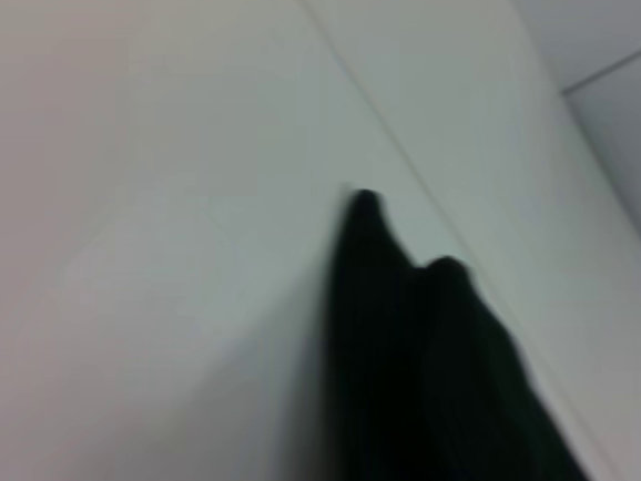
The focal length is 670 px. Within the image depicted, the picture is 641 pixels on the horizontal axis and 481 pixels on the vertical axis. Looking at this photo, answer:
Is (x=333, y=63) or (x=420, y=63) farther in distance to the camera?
(x=420, y=63)

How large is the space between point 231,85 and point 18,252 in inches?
5.05

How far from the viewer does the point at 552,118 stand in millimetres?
788

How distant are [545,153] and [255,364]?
54.3 centimetres

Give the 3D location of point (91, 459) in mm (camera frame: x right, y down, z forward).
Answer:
(-52, 50, 153)

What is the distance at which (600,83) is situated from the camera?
0.88 meters

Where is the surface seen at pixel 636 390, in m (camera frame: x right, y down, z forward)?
(0.277, 0.132, 0.596)

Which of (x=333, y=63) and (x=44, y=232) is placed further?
(x=333, y=63)

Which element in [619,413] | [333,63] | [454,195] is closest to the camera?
[333,63]

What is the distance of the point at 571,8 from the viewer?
0.85 metres

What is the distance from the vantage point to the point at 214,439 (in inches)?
7.29

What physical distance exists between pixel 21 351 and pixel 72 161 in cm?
5.7

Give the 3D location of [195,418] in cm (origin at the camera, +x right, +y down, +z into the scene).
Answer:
(-3.4, 4.8, 18.2)

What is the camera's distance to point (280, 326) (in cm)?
22.9

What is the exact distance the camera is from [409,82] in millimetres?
439

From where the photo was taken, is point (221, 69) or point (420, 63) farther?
point (420, 63)

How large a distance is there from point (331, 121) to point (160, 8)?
0.339 feet

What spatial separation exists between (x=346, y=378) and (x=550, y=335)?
0.27m

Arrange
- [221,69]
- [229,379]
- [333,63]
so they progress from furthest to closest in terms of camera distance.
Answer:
[333,63] > [221,69] > [229,379]

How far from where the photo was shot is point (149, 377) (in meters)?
0.17

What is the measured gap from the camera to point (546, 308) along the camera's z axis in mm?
482

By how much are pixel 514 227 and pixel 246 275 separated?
0.32m

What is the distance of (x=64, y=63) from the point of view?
0.20 m
